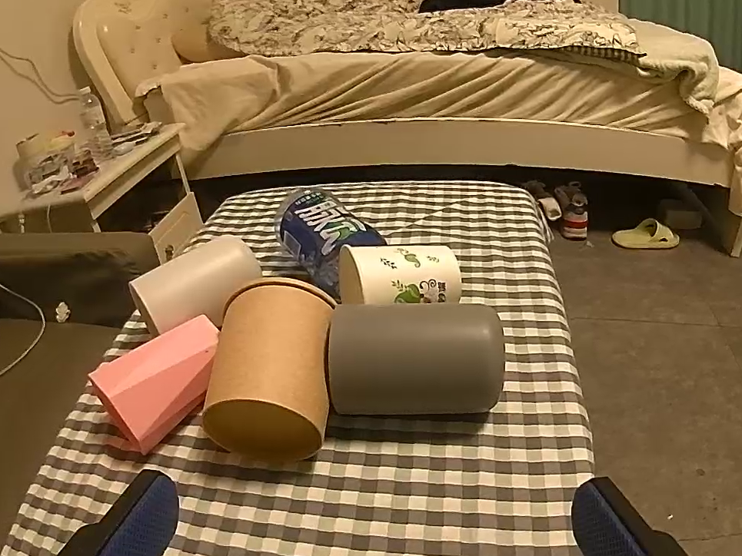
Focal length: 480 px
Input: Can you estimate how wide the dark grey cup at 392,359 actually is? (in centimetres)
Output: 6.5
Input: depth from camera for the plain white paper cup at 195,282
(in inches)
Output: 13.9
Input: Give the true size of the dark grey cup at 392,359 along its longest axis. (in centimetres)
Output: 10.0
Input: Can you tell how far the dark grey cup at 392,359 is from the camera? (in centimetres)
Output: 26.7
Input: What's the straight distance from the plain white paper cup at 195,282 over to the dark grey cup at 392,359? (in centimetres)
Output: 18.2
